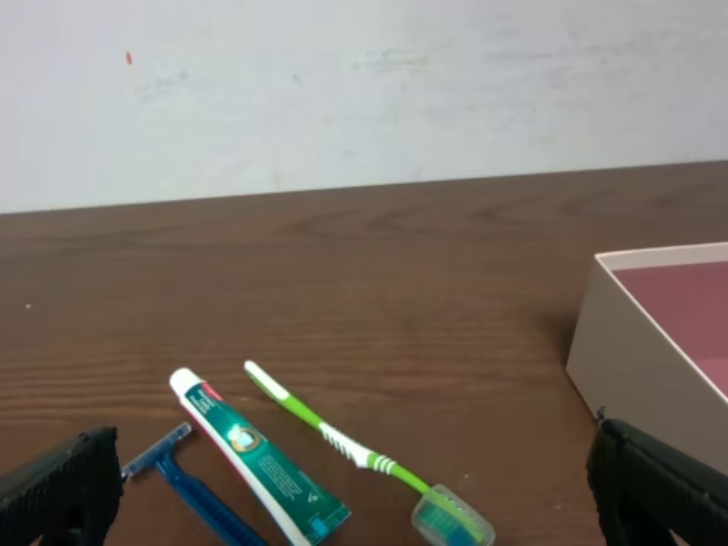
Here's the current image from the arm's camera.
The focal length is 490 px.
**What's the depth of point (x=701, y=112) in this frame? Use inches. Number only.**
23.7

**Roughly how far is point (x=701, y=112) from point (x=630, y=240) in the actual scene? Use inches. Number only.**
9.7

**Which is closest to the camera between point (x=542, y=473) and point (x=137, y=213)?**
point (x=542, y=473)

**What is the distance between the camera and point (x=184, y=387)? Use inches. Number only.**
12.4

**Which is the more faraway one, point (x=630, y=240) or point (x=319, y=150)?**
point (x=319, y=150)

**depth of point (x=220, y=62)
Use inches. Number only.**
20.6

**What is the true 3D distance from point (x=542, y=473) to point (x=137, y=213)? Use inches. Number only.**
20.2

